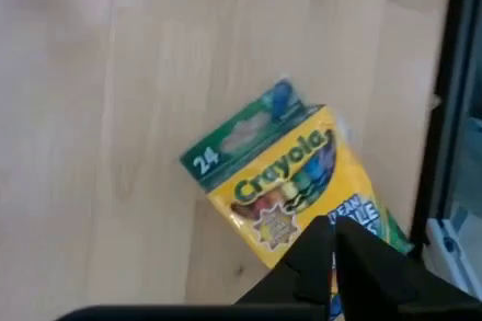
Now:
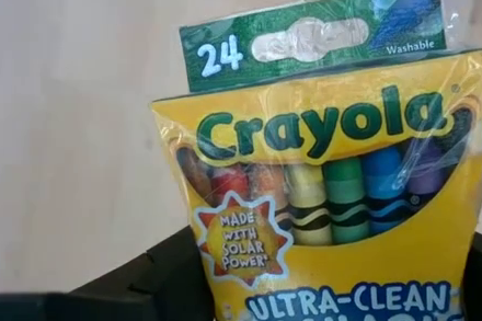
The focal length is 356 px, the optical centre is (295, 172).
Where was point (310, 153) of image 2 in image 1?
moved
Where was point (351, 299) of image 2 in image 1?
moved
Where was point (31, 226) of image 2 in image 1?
out of view
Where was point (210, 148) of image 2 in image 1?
moved
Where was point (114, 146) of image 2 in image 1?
out of view
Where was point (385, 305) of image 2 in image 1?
moved
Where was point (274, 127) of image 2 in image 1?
moved
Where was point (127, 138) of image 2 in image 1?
out of view
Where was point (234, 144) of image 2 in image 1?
moved
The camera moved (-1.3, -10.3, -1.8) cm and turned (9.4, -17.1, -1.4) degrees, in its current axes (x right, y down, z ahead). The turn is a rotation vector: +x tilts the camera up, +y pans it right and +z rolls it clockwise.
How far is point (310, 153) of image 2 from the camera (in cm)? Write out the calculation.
Same point in image 1: it moved, so can't triangulate
Depth ~ 6.9 cm
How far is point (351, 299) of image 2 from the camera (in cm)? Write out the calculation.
Same point in image 1: it moved, so can't triangulate
Depth ~ 7.2 cm
